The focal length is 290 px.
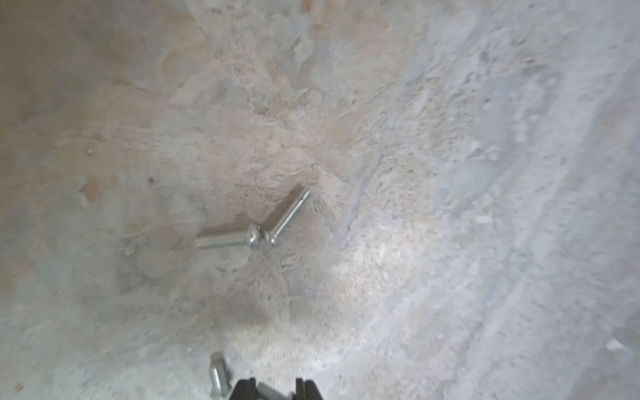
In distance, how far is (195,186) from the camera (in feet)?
0.304

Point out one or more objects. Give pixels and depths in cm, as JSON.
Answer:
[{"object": "desktop", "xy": [460, 176], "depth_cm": 10.6}]

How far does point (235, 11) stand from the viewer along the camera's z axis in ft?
0.285

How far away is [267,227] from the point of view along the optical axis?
9.8cm

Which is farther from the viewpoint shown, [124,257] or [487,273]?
[487,273]

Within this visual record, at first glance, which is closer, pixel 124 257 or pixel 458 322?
pixel 124 257

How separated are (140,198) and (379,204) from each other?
3.17 inches

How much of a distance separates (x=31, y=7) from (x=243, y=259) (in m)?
0.094

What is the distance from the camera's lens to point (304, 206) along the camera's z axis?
0.099 meters

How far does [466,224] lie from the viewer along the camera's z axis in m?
0.110

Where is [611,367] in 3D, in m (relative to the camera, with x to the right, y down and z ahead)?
(0.114, 0.063, 0.129)

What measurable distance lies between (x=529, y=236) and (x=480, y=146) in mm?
36

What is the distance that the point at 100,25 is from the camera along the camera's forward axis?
0.266 feet

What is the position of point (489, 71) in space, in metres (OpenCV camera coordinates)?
(0.051, -0.036, 0.102)

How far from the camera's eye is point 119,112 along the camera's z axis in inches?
3.36

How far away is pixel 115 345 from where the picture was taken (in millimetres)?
97

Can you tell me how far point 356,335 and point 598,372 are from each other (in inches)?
3.91
